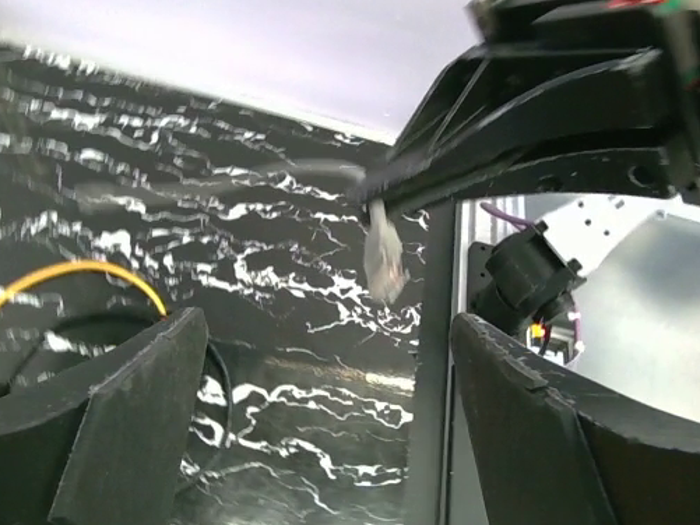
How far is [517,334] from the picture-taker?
606mm

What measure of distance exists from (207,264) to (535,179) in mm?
452

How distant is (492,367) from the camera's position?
0.120m

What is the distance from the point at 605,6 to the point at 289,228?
0.502m

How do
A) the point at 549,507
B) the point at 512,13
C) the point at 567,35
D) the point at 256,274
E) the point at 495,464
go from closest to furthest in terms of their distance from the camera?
the point at 549,507 → the point at 495,464 → the point at 567,35 → the point at 512,13 → the point at 256,274

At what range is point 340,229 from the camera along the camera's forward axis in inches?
26.07

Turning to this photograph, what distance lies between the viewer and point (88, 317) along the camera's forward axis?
53.3 centimetres

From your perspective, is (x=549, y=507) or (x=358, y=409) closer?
(x=549, y=507)

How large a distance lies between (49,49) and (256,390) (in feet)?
1.818

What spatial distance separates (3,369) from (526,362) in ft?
1.723

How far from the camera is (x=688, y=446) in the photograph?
0.209 ft

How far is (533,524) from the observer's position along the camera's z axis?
0.096 metres

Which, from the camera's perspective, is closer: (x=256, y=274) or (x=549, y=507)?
(x=549, y=507)

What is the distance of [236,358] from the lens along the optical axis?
0.545m

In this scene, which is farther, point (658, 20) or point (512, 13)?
point (512, 13)

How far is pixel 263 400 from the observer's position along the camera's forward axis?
1.733 ft

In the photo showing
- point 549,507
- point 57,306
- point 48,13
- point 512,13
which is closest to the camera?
point 549,507

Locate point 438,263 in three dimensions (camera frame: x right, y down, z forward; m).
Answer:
(0.107, 0.001, 0.671)

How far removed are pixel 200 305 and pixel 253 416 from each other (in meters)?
0.131

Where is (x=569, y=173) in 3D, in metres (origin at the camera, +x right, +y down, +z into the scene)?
(0.079, -0.032, 0.198)

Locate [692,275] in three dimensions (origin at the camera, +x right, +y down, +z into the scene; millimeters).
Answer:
(468, 18, 751)

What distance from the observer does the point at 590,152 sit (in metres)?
0.187

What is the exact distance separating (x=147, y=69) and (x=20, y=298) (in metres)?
0.374
